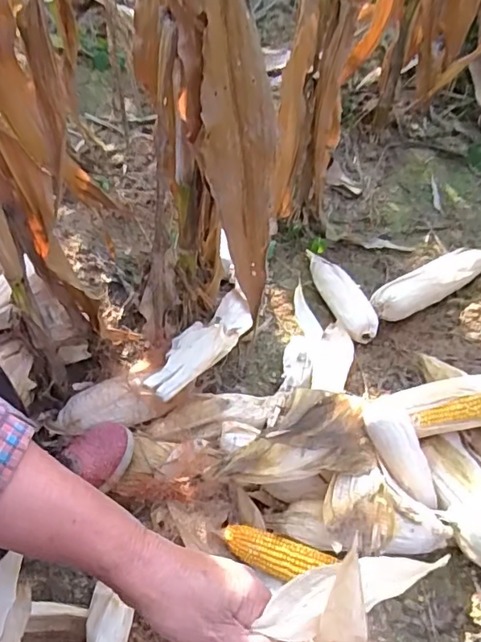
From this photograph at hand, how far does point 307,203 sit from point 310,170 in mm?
64

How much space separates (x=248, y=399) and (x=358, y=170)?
2.437 feet

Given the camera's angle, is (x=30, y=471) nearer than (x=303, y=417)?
Yes

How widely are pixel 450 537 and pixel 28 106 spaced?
715mm

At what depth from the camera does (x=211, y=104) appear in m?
0.629

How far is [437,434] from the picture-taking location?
77.2cm

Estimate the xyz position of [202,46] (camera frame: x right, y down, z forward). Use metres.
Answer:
(-0.042, -0.281, 0.588)

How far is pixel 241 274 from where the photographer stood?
0.751m

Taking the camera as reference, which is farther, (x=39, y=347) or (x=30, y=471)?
(x=39, y=347)

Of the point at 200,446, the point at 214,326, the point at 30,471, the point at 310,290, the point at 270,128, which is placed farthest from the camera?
the point at 310,290

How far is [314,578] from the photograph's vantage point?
31.9 cm

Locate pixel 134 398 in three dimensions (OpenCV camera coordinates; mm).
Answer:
(-163, 121, 806)

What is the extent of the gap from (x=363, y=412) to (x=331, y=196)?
0.669 meters

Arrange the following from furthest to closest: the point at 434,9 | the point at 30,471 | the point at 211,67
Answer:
1. the point at 434,9
2. the point at 211,67
3. the point at 30,471

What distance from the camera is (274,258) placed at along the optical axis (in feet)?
3.620

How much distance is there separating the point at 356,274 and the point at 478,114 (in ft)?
2.482

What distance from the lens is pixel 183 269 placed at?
89.0 centimetres

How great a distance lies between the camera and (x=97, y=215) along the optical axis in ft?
3.610

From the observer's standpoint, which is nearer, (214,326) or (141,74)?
(141,74)

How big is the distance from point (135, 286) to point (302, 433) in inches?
18.40

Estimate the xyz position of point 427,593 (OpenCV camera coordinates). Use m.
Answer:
(0.239, 0.350, 0.675)

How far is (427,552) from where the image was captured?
695 mm

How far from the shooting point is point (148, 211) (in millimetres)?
1128
